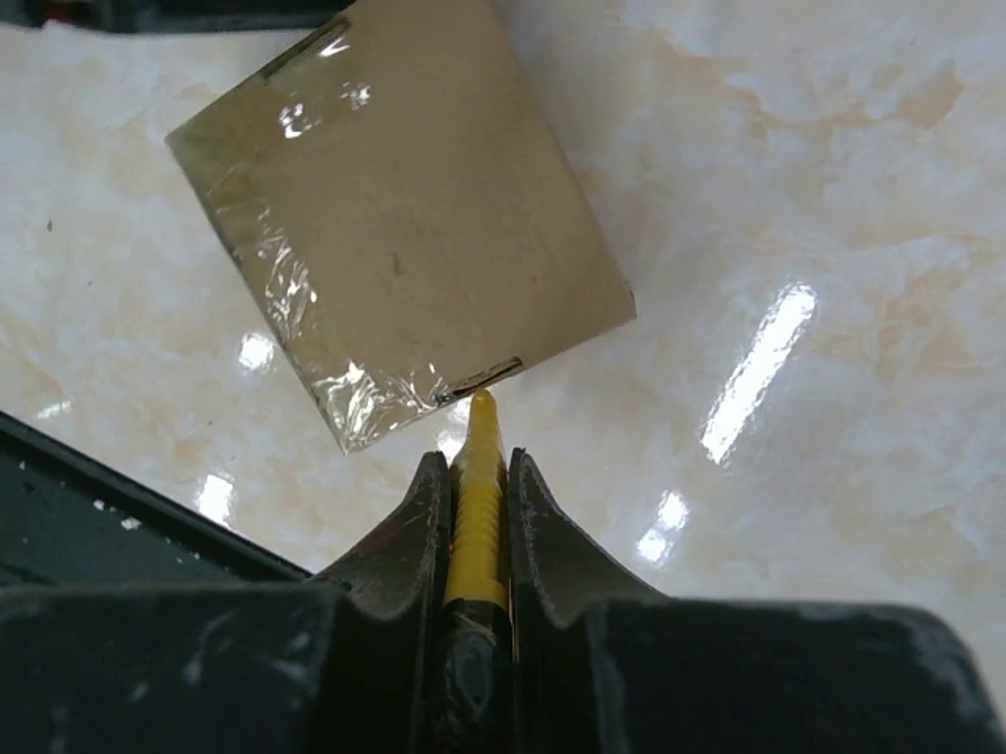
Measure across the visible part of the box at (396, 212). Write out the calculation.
Actual size ~ 10.8 cm
Endpoints: (311, 35), (480, 385)
Apparent size = sqrt((480 - 311)**2 + (385 - 35)**2) = 389 px
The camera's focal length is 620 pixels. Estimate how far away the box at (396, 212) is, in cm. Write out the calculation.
Distance from the camera = focal length * actual size / apparent size = 620 * 10.8 / 389 = 17.2 cm
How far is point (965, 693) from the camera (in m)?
0.031
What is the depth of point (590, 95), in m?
0.215
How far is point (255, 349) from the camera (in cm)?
26.5
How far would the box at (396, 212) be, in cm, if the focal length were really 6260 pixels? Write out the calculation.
Distance from the camera = focal length * actual size / apparent size = 6260 * 10.8 / 389 = 173.8 cm
